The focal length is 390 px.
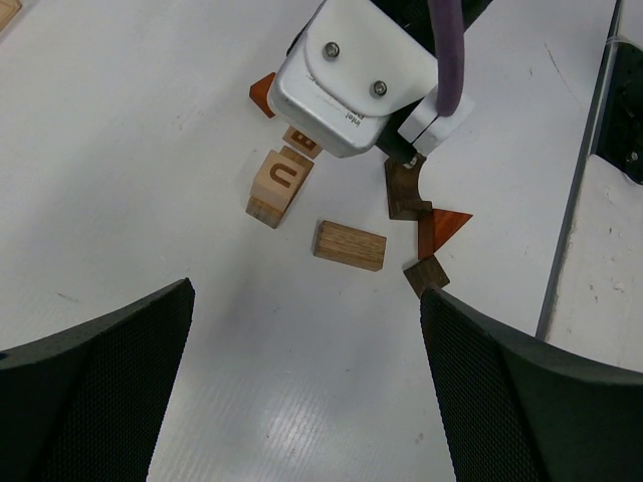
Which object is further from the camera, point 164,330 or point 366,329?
point 366,329

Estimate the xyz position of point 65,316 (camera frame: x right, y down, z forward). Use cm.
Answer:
(-18.2, 5.3, 27.9)

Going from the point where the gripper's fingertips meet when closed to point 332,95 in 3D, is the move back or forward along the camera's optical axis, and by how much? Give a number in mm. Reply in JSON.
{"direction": "back", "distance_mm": 19}

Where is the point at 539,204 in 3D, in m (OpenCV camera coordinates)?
(0.239, -0.043, 0.425)

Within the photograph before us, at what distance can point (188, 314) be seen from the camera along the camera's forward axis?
0.474 feet

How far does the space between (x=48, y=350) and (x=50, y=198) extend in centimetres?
26.7

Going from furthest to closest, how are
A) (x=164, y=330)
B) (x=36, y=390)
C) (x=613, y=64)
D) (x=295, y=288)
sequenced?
(x=613, y=64), (x=295, y=288), (x=164, y=330), (x=36, y=390)

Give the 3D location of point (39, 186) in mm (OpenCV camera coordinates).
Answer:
(-213, -44, 296)

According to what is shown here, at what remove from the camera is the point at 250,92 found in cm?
35.5

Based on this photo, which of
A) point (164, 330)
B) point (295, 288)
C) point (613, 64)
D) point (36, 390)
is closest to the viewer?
point (36, 390)

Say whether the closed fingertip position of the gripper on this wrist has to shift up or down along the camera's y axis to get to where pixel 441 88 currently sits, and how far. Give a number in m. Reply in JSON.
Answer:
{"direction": "up", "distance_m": 0.063}

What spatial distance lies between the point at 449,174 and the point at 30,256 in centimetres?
37.2

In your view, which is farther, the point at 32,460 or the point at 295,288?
the point at 295,288

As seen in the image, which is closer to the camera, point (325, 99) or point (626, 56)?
point (325, 99)

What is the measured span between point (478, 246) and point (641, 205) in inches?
9.47

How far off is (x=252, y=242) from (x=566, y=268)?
32.5cm

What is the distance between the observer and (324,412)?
0.310m

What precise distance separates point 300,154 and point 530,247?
26.8 cm

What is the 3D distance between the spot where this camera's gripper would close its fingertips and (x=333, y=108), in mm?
66

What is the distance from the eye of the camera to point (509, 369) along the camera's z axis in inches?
3.04

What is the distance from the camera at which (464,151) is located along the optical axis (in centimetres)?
41.5

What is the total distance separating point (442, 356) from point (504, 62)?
466 millimetres

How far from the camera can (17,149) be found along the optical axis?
0.298 m

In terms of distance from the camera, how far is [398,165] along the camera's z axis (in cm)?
36.7

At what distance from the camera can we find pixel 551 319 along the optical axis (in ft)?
1.271

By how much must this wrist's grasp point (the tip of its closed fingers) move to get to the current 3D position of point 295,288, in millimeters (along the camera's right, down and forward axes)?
(-14, 20, 180)

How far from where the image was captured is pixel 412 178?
373 millimetres
